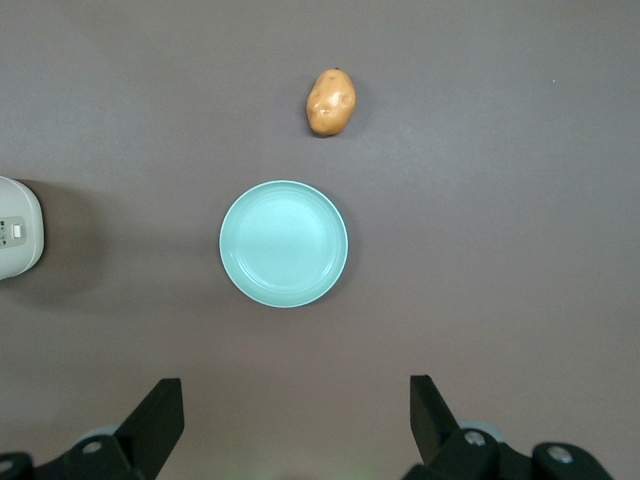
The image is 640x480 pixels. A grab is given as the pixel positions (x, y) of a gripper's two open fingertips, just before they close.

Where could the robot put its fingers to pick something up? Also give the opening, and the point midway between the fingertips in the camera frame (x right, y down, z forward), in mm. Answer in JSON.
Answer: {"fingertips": [[301, 103], [361, 103]], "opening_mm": 87, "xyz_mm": [10, -200, 561]}

